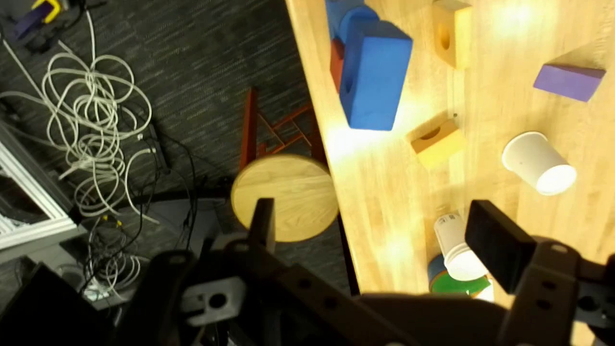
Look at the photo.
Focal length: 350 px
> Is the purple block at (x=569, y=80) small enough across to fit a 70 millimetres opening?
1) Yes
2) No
1)
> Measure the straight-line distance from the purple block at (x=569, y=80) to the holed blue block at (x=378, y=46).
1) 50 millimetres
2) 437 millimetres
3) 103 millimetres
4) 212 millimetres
2)
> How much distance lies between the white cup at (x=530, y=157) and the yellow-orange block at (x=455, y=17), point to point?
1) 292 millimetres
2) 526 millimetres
1)
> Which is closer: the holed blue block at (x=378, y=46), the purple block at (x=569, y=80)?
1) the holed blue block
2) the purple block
1)
